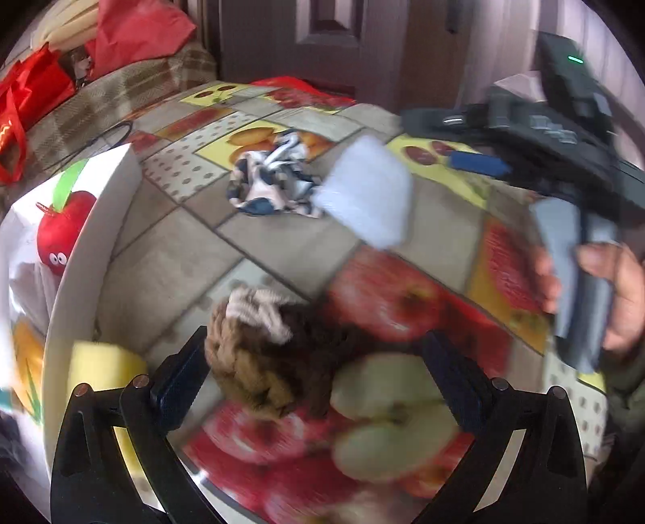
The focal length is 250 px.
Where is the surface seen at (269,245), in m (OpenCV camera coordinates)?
(-0.031, -0.012, 0.151)

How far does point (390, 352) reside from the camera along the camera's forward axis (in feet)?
0.368

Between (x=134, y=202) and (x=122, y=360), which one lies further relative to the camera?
(x=134, y=202)

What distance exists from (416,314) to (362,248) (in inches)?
2.06

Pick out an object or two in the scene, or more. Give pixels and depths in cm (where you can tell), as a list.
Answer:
- red plush toy (61,230)
- yellow sponge (101,367)
- blue-and-white cloth (270,181): 14.2 cm

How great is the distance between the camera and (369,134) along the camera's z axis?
9.69 inches

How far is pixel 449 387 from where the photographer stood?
0.076 meters

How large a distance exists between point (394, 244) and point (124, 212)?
21.1 centimetres

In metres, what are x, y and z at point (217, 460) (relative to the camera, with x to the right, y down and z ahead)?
(-0.044, 0.085, 0.076)

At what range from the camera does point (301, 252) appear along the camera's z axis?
0.147 m

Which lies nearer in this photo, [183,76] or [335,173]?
[335,173]

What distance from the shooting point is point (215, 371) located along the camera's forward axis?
86mm

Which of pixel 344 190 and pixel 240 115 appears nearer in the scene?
pixel 344 190

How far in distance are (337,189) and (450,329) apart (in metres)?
0.101

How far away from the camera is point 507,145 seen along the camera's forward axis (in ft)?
0.262

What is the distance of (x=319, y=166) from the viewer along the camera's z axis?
20.5 centimetres

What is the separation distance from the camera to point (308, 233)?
15.7 centimetres

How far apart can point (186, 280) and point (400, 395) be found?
0.131m
